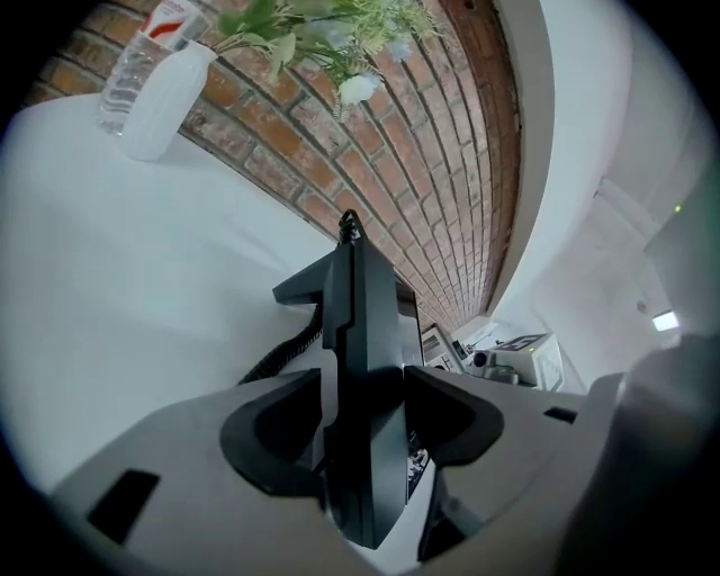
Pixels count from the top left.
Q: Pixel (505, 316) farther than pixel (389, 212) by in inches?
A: 73.3
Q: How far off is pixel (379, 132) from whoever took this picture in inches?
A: 10.6
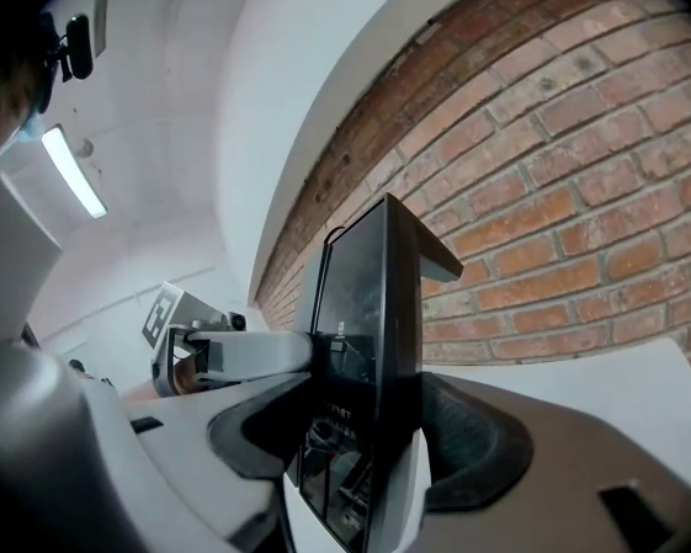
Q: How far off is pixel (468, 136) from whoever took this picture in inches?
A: 9.6
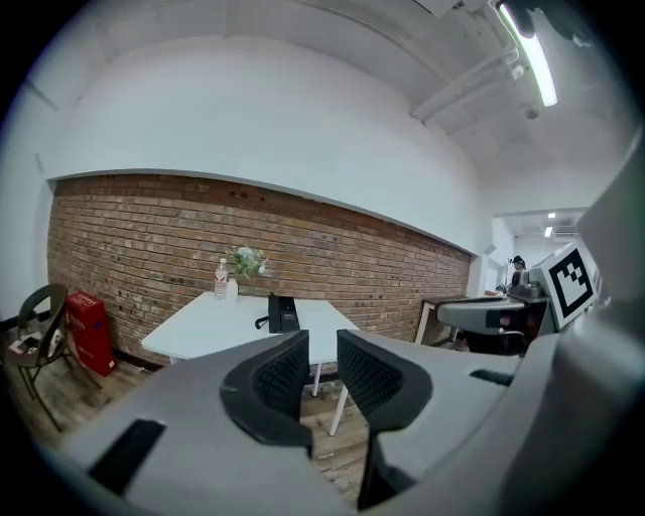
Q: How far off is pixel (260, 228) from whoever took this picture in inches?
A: 36.0
